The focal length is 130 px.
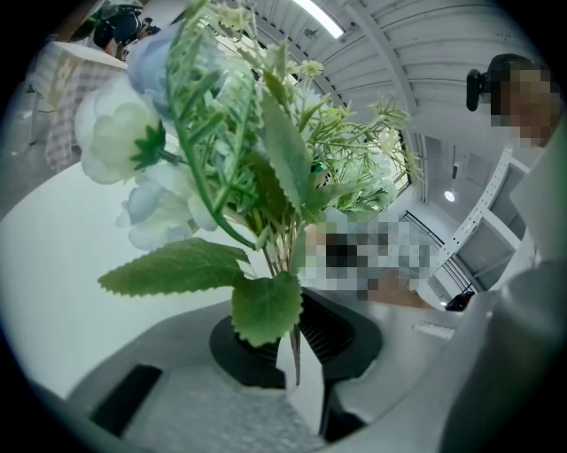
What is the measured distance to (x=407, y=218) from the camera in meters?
5.268
